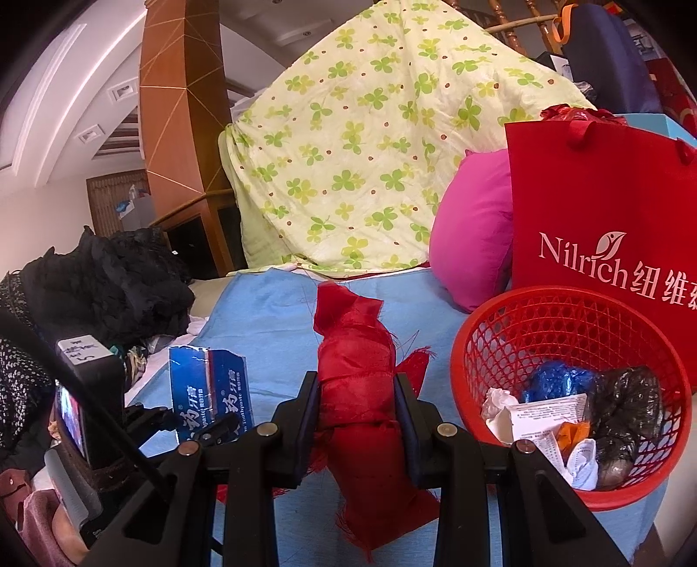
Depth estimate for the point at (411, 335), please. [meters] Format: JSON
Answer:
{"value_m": 0.469}
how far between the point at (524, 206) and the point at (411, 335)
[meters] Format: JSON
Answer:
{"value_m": 0.289}
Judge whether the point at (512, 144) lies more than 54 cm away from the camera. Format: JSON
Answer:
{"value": false}
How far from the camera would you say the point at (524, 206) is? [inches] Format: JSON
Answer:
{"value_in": 10.6}
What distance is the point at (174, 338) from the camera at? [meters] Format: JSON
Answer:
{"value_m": 0.748}
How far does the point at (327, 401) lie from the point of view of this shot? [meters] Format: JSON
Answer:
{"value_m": 0.106}
